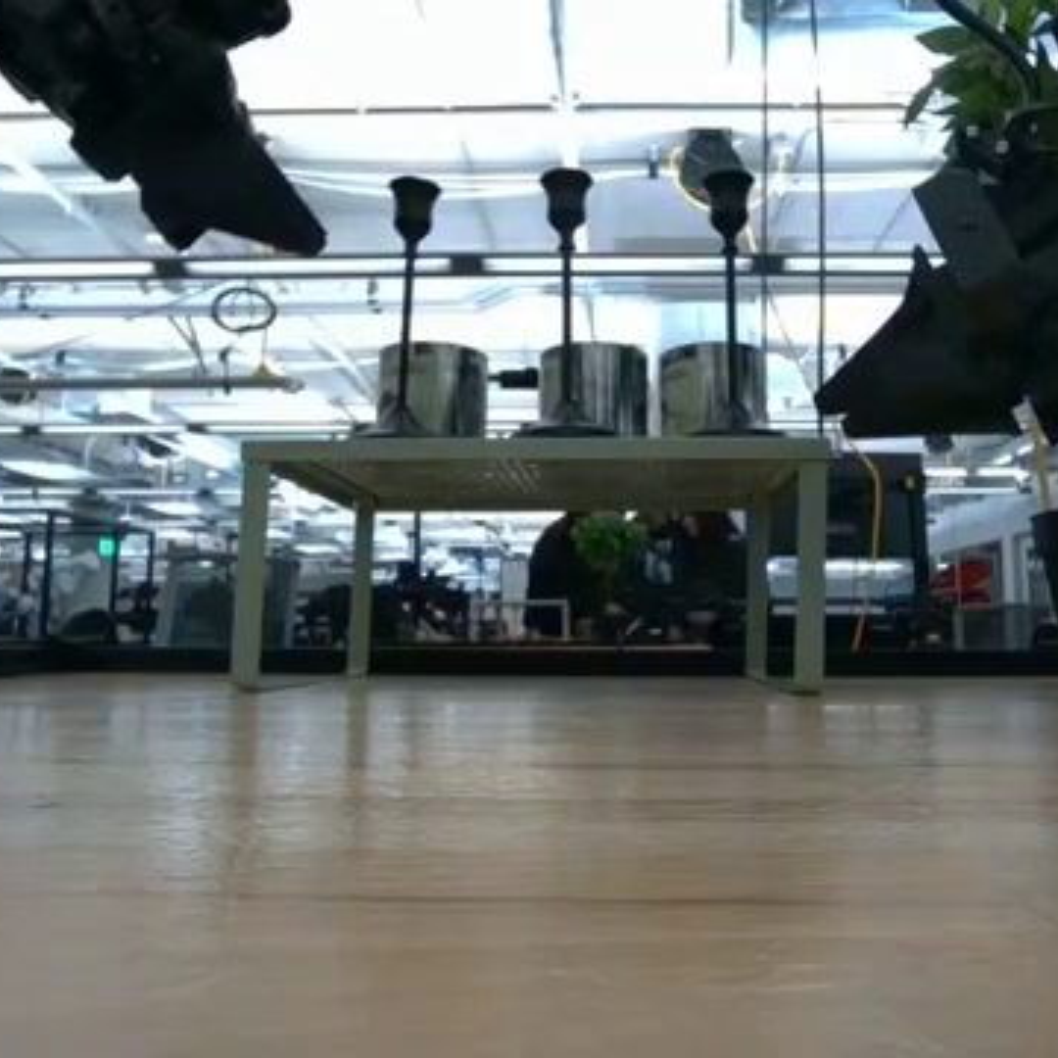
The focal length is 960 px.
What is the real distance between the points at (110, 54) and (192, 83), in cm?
2.8
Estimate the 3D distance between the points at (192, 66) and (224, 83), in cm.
1.4
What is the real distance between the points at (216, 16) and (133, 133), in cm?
8.2
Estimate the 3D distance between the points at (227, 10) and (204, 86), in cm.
5.8
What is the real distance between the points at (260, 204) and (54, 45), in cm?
8.2
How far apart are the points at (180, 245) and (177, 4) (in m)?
0.11
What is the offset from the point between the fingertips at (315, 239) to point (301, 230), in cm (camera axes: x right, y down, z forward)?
-0.3, -0.1, -0.9
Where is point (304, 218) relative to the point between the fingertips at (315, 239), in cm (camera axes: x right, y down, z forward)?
-0.2, -0.6, -0.9
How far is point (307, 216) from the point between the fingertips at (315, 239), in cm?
1.1
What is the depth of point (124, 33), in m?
0.34
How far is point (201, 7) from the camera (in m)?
0.39
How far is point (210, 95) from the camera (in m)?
0.37
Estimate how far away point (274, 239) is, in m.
0.40
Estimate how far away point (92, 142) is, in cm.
39.1
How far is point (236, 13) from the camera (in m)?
0.41
